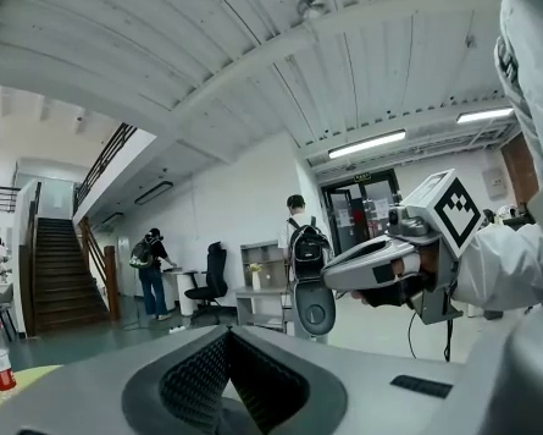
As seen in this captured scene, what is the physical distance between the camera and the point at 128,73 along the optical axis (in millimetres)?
1046

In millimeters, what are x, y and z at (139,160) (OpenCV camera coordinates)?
(-1661, -779, 1956)

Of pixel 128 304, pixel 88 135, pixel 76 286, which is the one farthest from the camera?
pixel 88 135

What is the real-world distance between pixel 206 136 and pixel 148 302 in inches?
103.60

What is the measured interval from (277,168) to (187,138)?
1194 mm

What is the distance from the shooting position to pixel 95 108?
39.31 inches

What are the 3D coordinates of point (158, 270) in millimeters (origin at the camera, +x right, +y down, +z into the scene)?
(-1701, 802, 2366)

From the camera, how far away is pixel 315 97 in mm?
1940

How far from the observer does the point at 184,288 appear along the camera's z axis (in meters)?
2.352

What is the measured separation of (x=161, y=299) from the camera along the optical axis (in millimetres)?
2239

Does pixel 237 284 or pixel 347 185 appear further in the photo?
pixel 347 185

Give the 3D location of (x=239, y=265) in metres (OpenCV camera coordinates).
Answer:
(-0.422, 0.660, 2.423)

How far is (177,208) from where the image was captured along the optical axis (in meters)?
3.057

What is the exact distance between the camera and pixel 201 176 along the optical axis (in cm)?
291.2

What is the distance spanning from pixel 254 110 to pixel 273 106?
0.746 feet

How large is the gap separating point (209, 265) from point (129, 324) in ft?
4.710

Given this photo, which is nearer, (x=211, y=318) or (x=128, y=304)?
(x=211, y=318)

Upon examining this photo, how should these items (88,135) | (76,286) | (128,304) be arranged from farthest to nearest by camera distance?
(88,135), (128,304), (76,286)

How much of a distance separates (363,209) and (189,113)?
4074 mm

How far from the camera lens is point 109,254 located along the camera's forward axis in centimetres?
210.6

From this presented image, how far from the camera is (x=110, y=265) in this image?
208.5 centimetres

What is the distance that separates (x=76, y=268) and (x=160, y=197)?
7.487 ft

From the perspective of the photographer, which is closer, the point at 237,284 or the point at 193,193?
the point at 237,284
